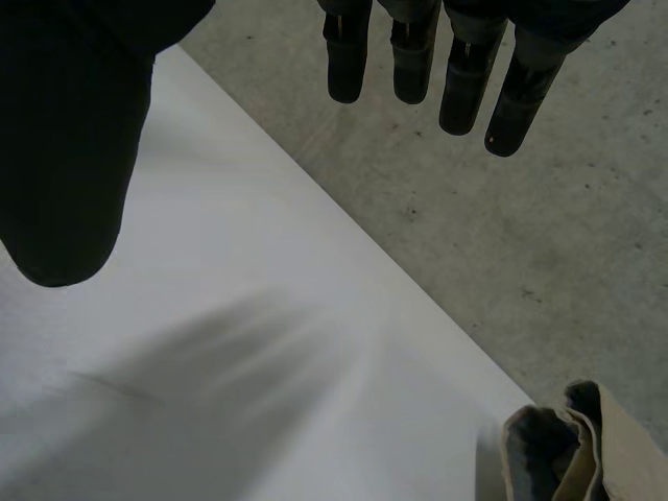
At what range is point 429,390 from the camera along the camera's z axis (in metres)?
0.40

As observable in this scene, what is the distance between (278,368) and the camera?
27.7cm

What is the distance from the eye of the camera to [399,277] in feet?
2.00

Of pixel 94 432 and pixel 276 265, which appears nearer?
pixel 94 432

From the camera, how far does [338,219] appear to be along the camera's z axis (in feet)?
2.03

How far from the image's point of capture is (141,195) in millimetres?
321

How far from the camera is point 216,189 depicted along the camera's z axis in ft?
1.36

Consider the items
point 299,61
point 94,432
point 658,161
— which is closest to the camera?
point 94,432

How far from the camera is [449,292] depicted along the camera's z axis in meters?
0.63

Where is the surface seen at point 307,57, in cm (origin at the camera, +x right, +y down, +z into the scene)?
(-3.8, -31.4, 67.9)

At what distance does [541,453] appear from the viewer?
0.33 meters

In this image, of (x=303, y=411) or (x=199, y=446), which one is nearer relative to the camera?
(x=199, y=446)

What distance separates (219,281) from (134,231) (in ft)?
0.23

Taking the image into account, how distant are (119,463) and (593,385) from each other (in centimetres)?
31.2

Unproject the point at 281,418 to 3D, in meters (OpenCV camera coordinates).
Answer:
(-0.030, 0.103, 0.247)

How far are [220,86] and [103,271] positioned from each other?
0.60m

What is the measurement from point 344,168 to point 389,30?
0.714 ft
